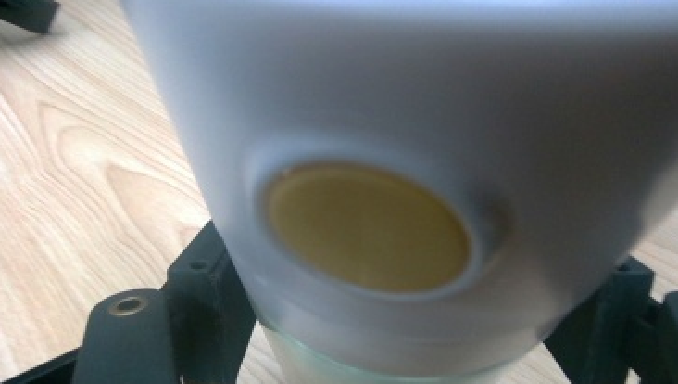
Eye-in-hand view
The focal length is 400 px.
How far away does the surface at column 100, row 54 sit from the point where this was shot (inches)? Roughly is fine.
10 inches

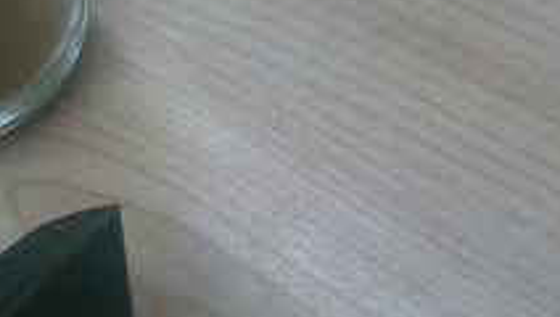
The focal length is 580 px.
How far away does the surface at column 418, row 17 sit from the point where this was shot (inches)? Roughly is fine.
4 inches

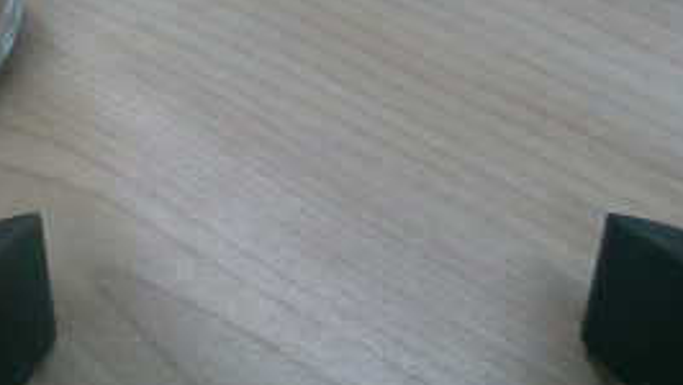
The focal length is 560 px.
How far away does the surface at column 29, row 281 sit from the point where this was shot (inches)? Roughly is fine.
3 inches

